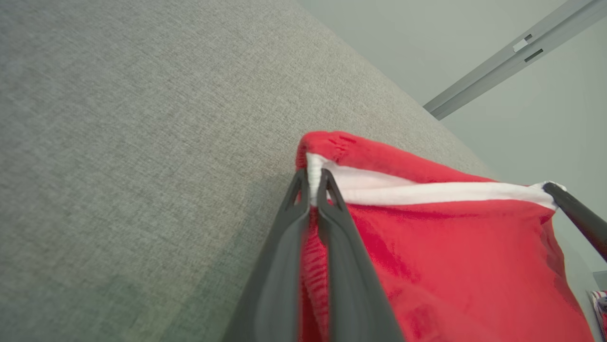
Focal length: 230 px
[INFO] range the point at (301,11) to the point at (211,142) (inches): 8.3
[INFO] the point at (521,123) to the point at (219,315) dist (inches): 30.6
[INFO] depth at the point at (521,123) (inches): 22.3
